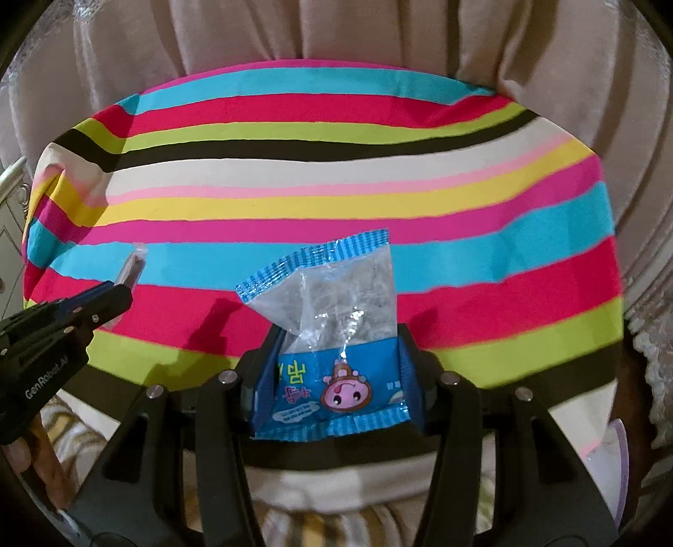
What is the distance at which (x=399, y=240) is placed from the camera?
283mm

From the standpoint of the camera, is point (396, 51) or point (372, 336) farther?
point (396, 51)

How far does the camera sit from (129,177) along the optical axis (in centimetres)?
33.8

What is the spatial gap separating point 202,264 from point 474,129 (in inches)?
18.08

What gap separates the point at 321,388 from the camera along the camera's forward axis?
0.09 m

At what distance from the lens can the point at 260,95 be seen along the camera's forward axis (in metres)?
0.39

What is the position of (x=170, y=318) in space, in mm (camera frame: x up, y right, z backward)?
(-53, -162, -205)

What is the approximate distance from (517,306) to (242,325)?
26.4cm

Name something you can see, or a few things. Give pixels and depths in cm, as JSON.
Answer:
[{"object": "blue snack packet", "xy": [337, 337], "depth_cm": 10.1}]

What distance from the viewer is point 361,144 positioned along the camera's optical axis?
39.6 centimetres

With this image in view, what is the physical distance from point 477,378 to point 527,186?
242 mm

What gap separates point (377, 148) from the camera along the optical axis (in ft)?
1.29

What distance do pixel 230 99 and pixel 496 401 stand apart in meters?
0.55

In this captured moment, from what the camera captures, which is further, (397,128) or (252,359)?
(397,128)

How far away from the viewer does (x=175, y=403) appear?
62mm

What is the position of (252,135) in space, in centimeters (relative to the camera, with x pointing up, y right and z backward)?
(21.5, -14.9, -38.3)

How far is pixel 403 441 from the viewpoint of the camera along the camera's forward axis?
0.490 ft

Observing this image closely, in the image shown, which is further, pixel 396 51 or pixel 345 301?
pixel 396 51
